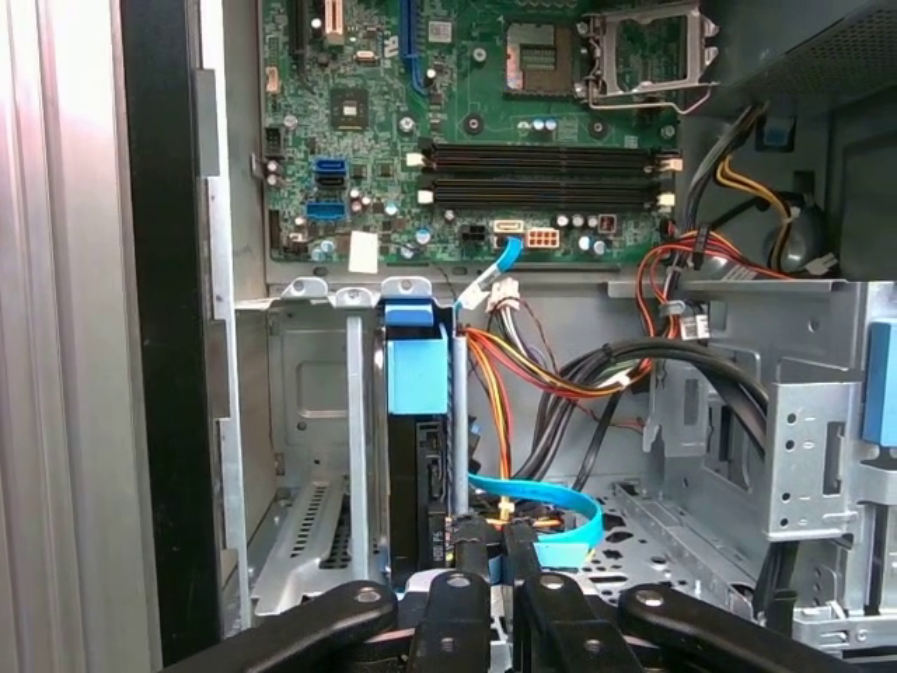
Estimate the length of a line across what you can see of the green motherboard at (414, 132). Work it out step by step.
Physical size ≈ 24.1 cm
Edge pixels: (265, 132), (676, 132)
Apparent size = 676 − 265 = 411 px
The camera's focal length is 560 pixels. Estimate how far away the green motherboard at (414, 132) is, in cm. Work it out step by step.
Distance = focal length × physical size / apparent size = 560 × 24.1 / 411 = 32.8 cm
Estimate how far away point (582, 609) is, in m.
0.101
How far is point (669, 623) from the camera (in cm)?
9.8
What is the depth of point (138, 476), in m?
0.343
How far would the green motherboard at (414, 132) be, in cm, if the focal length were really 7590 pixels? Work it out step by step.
Distance = focal length × physical size / apparent size = 7590 × 24.1 / 411 = 445.1 cm
